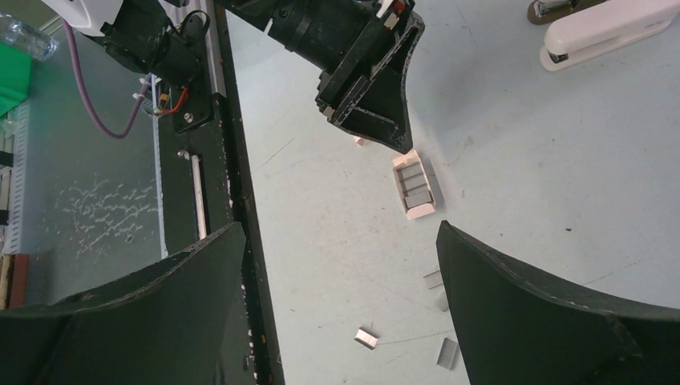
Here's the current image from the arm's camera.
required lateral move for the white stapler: right
